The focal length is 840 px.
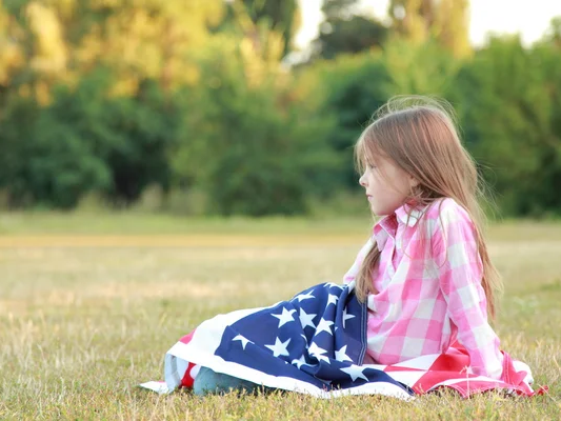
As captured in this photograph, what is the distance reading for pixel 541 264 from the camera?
36.8 ft

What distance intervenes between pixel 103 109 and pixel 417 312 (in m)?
25.3

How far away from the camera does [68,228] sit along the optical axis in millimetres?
21363

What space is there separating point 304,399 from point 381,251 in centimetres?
79

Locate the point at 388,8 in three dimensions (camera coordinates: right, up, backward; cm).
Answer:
(534, 993, -4162)

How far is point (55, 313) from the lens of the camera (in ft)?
22.0

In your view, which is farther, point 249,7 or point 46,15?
point 249,7

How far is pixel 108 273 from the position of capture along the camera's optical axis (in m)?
10.4

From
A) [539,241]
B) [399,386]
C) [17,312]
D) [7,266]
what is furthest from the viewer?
[539,241]

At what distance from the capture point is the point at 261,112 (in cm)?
2555

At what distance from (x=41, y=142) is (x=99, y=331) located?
73.0 feet

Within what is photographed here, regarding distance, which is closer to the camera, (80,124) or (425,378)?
(425,378)

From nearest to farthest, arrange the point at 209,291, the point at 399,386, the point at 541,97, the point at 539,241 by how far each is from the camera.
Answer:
the point at 399,386, the point at 209,291, the point at 539,241, the point at 541,97

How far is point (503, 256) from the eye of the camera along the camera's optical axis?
1308 cm

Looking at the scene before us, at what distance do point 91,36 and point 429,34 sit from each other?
577 inches

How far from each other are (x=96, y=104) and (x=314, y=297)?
24480mm

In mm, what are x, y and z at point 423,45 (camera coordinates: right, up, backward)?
(5009, 5764, -29559)

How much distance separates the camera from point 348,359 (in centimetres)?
344

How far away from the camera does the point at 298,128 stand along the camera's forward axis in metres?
25.8

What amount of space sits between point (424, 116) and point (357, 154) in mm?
402

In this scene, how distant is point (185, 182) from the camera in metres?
28.7

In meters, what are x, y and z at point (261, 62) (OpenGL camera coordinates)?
(-0.60, 4.70, -26.86)

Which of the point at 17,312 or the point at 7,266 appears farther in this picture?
the point at 7,266
